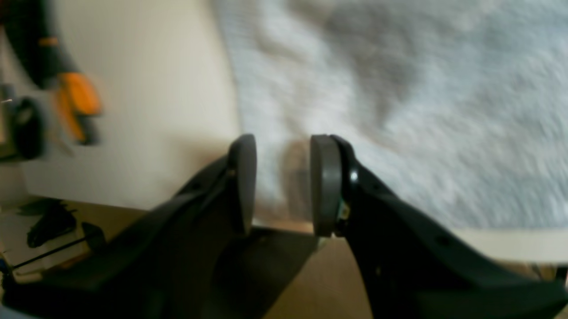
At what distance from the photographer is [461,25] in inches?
3.81

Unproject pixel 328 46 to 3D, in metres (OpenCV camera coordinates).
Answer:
(0.020, -0.060, 0.124)

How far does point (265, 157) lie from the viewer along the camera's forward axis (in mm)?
165

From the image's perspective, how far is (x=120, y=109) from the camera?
0.248 meters

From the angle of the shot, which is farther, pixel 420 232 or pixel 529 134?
pixel 529 134

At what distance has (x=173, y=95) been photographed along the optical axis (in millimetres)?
198

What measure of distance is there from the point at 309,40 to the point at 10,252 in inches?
103.39

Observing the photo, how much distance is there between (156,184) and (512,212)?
0.275 metres

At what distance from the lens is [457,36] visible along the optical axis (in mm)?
99

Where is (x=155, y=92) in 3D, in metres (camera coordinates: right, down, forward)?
(-0.117, -0.061, 0.210)

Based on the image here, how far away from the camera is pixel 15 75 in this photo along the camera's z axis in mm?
352

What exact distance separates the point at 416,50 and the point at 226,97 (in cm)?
11.8

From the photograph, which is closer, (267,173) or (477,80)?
(477,80)

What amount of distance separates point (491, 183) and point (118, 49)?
0.296 metres

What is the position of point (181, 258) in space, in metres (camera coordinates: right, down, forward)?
(-0.030, 0.027, 0.067)

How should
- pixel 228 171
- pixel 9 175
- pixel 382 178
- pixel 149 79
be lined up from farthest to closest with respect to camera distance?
pixel 9 175 → pixel 149 79 → pixel 382 178 → pixel 228 171

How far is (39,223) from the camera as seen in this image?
5.791ft

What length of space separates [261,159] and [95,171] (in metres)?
0.273

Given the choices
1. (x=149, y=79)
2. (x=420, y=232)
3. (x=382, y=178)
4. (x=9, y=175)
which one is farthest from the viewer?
(x=9, y=175)

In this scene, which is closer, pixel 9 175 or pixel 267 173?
pixel 267 173

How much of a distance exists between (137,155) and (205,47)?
15.3 centimetres

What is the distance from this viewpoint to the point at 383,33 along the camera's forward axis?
0.362ft

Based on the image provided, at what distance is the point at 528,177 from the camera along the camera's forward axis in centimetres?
9.9
